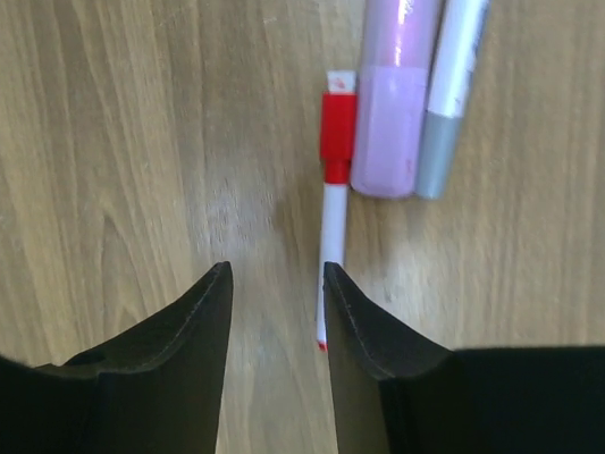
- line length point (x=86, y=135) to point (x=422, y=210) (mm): 141
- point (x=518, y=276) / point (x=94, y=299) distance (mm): 184
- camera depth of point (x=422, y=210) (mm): 176
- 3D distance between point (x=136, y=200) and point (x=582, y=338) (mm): 194
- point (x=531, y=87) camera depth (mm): 159
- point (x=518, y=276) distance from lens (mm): 179
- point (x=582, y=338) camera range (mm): 183
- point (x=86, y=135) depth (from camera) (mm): 183
